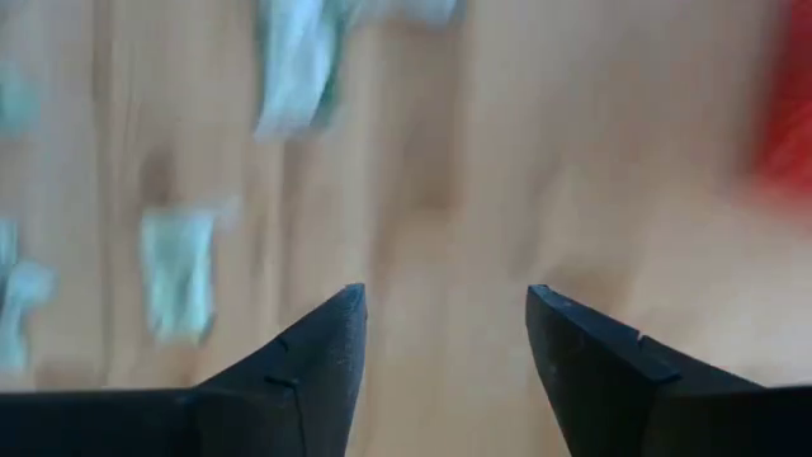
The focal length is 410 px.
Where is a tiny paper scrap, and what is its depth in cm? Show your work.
Position in the image: (175, 230)
Opposite edges: (174, 342), (179, 211)
Apparent span = sqrt((179 - 174)**2 + (342 - 211)**2) = 131 px
Physical span ~ 6.9 cm
Distance from the camera = focal length * physical span / apparent span = 410 * 6.9 / 131 = 21.6 cm
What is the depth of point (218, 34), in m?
0.203
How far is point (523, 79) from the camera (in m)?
0.196
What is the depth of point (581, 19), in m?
0.193
